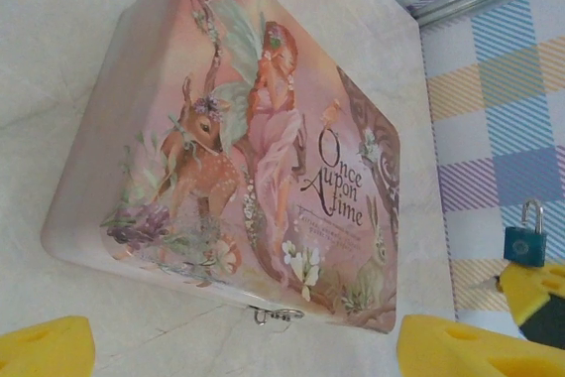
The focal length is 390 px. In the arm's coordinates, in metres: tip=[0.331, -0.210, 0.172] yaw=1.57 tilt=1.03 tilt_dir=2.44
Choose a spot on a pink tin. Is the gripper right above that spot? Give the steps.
Pink tin: pixel (248, 148)
Where the gripper would land: (21, 314)
Error right in the image ≈ 0.069 m
Error up in the image ≈ 0.082 m
Image right, in the arm's axes = (cos(yaw), sin(yaw)) = (cos(1.57), sin(1.57)) = (0.001, 1.000)
Image up, in the arm's axes = (-sin(yaw), cos(yaw)) = (-1.000, 0.001)
Move = error right × image right + error up × image up = 0.069 × (0.001, 1.000) + 0.082 × (-1.000, 0.001) = (-0.082, 0.069) m
Goal = tip + move = (0.331, -0.210) + (-0.082, 0.069) = (0.249, -0.141) m
Length of the move = √((-0.082)² + 0.069²) = 0.107 m
Lined up (within 0.02 m)? 0.107 ≥ 0.02, so no
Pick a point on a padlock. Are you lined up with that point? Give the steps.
Padlock: pixel (525, 239)
Where the gripper would land: (21, 314)
Error right in the image ≈ 0.275 m
Error up in the image ≈ 0.044 m
Image right, in the arm's axes = (cos(yaw), sin(yaw)) = (cos(1.57), sin(1.57)) = (0.001, 1.000)
Image up, in the arm's axes = (-sin(yaw), cos(yaw)) = (-1.000, 0.001)
Move = error right × image right + error up × image up = 0.275 × (0.001, 1.000) + 0.044 × (-1.000, 0.001) = (-0.044, 0.275) m
Goal = tip + move = (0.331, -0.210) + (-0.044, 0.275) = (0.287, 0.065) m
Length of the move = √((-0.044)² + 0.275²) = 0.278 m
Lined up (within 0.02 m)? 0.278 ≥ 0.02, so no
